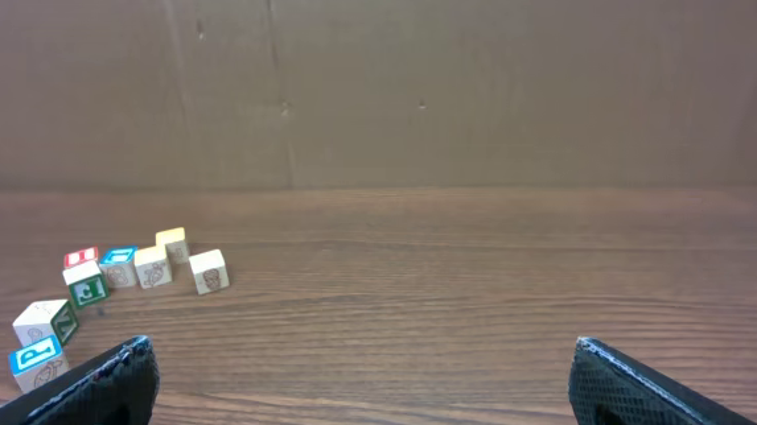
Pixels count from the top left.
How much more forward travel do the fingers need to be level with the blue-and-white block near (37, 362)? 16.2 cm
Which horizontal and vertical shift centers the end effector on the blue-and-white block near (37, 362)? 23.9 cm left; 16.4 cm down
